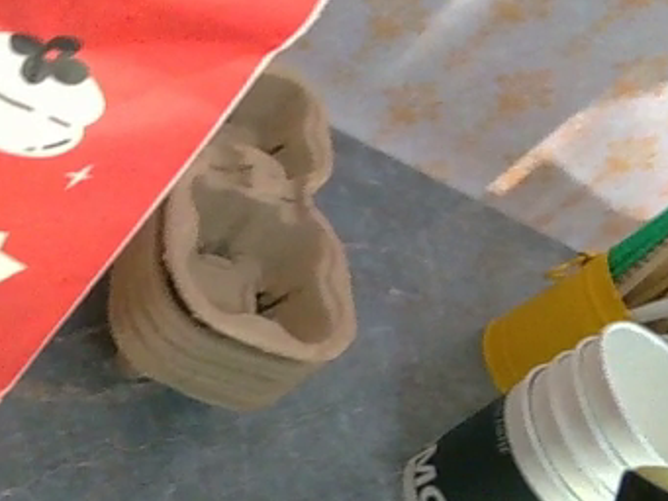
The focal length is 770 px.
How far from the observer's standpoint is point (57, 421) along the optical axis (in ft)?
1.183

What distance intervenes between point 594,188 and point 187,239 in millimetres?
553

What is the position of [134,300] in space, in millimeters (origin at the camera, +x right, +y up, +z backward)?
(-91, -23, -344)

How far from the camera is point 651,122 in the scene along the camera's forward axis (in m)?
0.727

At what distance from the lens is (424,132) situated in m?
0.712

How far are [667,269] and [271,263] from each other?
0.319 meters

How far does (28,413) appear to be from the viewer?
0.353 metres

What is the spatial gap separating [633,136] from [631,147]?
1.7 centimetres

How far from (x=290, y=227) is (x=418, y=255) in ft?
0.777

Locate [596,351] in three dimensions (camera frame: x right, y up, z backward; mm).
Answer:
(125, -49, -396)

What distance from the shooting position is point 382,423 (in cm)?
50.5

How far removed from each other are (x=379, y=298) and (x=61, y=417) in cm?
26.8

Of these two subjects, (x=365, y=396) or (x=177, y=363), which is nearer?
(x=177, y=363)

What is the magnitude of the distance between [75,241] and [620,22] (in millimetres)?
532

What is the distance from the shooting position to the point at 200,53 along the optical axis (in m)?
0.191

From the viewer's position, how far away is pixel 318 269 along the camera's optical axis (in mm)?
397

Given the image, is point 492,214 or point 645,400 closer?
point 645,400

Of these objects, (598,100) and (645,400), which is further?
(598,100)

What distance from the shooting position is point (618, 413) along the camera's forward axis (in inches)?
14.73

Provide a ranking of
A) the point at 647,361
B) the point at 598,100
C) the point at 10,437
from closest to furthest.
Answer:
the point at 10,437, the point at 647,361, the point at 598,100

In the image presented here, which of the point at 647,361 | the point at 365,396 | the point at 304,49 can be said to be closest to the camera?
the point at 647,361

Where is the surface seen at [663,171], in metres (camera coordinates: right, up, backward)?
(0.310, 0.076, -0.780)

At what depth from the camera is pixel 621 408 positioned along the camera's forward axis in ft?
1.224
